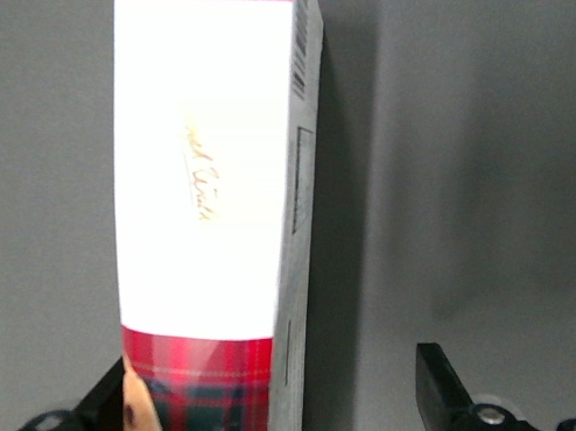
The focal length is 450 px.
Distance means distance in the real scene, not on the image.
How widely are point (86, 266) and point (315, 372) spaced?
110 mm

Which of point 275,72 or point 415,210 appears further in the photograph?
point 415,210

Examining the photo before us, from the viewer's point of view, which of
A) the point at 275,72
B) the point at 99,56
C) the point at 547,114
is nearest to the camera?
the point at 275,72

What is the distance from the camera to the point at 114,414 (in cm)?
12.5

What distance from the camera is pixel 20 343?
8.46 inches

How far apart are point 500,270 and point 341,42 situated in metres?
0.109

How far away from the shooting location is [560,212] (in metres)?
0.167

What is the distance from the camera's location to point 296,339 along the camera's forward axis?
0.158 m

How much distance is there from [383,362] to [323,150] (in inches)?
3.60

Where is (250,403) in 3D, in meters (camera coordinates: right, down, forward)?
(-0.008, 0.042, 0.104)

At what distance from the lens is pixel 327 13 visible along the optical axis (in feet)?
0.559

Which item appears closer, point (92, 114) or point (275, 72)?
point (275, 72)

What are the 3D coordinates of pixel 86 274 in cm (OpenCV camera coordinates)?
(-8.8, 2.6, 20.4)

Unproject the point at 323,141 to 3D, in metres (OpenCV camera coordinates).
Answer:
(0.014, -0.029, 0.178)

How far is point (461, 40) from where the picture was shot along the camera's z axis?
16.4 centimetres

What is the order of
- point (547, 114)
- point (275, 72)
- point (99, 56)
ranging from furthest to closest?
point (99, 56) > point (547, 114) > point (275, 72)

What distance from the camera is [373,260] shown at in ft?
0.599

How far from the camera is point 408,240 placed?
0.179 m

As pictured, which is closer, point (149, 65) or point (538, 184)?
point (149, 65)

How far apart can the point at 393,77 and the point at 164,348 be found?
127mm

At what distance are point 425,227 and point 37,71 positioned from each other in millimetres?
173

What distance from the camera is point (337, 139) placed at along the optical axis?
0.177 meters

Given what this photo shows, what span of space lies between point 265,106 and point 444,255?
0.115 m
